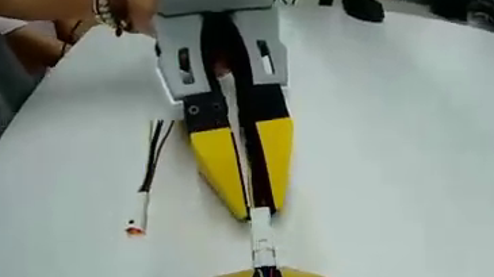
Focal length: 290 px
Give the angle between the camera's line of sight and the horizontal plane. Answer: 42 deg
